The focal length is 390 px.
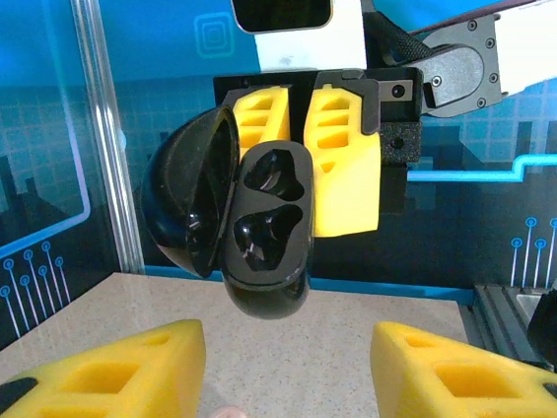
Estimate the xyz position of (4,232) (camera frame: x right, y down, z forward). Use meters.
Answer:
(-0.443, 0.037, 0.619)

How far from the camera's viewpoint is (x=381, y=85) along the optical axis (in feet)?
0.57

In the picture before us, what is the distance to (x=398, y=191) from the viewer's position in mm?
182

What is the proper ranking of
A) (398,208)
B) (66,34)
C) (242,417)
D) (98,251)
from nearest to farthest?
(398,208), (242,417), (66,34), (98,251)

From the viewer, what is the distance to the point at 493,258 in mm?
677

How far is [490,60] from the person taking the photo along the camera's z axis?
24.1cm

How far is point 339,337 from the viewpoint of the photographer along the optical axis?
588mm

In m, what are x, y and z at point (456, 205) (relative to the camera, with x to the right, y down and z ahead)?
(0.314, -0.006, 0.669)

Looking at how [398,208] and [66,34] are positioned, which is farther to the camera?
[66,34]

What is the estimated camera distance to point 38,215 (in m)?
0.68

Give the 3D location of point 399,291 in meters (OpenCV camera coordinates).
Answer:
(0.232, 0.157, 0.734)

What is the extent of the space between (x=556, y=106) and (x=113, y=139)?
0.81 metres

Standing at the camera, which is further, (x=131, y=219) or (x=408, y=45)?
(x=131, y=219)

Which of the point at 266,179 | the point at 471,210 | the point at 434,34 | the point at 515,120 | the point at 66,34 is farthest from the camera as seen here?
the point at 66,34

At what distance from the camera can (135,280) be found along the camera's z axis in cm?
81.6

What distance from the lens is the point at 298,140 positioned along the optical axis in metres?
0.18

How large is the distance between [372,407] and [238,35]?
622mm

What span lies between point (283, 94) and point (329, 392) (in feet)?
1.44

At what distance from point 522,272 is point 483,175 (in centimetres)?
18.9

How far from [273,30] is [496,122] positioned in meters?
0.58

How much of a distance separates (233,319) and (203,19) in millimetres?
540

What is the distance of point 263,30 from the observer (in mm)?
163

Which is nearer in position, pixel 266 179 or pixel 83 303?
pixel 266 179
